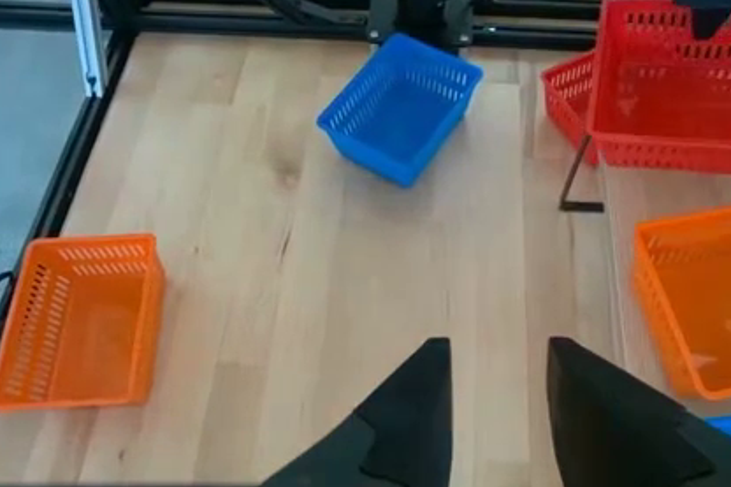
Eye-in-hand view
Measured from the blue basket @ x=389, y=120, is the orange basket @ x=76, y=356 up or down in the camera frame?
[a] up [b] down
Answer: [b] down
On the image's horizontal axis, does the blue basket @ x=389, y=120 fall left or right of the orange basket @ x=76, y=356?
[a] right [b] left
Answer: [a] right
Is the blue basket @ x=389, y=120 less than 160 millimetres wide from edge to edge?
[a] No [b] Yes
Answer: [b] Yes
